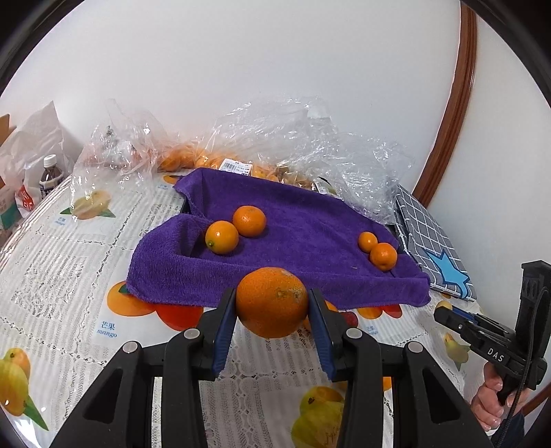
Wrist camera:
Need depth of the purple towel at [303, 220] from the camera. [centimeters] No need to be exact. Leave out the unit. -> 34
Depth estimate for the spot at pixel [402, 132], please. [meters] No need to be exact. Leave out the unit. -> 0.51
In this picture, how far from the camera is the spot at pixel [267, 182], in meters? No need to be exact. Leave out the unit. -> 0.34
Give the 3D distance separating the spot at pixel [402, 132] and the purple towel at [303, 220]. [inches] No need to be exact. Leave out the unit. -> 19
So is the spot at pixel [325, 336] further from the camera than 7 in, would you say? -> No
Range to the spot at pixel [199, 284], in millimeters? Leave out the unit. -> 157
